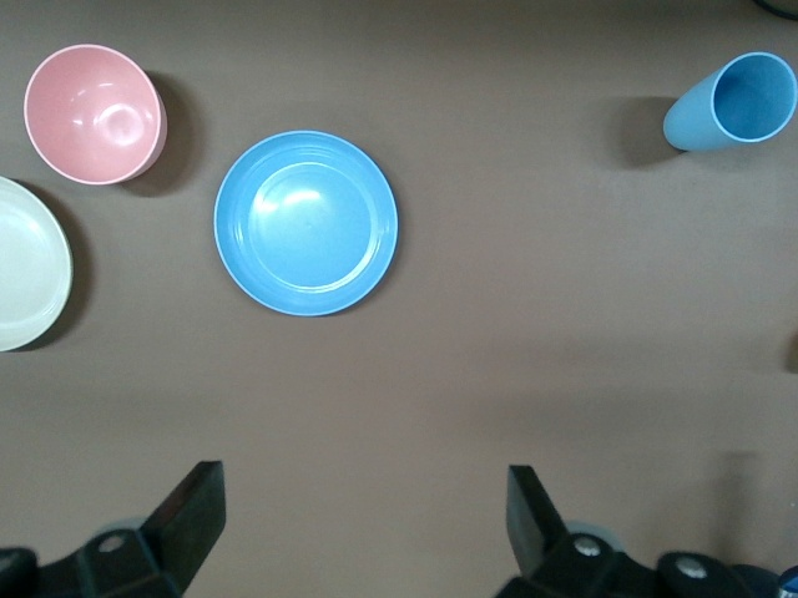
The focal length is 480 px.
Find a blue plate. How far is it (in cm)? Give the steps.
Location: (306, 223)
Edge pixels: (306, 131), (306, 315)
Size in the image = 315 - 131 = 184 px
Physical size ≈ 20.2 cm
Distance from the camera = focal length × physical size / size in the image = 480 × 20.2 / 184 = 52.7 cm
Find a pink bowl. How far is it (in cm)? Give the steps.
Location: (95, 115)
Edge pixels: (33, 145), (153, 85)
Size in the image = √((153 - 33)² + (145 - 85)²) = 134 px
Physical size ≈ 13.6 cm
Distance from the camera = focal length × physical size / size in the image = 480 × 13.6 / 134 = 48.7 cm
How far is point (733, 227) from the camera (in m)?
0.55
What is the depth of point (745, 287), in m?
0.55
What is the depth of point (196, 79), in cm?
52.7
